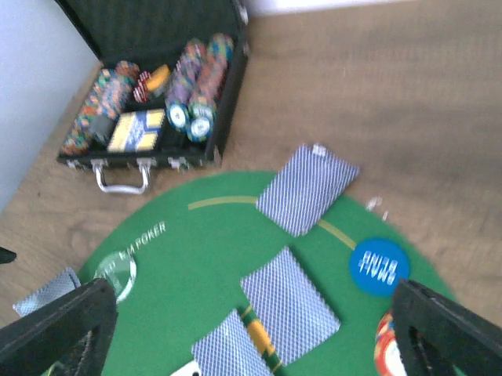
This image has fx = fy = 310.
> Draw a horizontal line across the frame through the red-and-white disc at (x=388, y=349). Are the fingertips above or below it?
The fingertips appear above the red-and-white disc at (x=388, y=349) in the frame.
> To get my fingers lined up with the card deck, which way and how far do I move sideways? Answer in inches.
Estimate: 6.8 in left.
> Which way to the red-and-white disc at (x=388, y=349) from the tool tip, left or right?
My answer: right.
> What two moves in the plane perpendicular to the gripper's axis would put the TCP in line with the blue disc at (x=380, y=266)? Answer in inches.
Move 4.3 in right and 4.0 in down.
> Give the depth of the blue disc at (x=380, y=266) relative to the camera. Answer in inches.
About 10.3 in from the camera.
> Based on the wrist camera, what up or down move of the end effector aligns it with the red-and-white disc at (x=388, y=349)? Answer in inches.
Roughly 4.7 in down.
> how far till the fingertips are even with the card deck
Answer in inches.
14.7 in more.
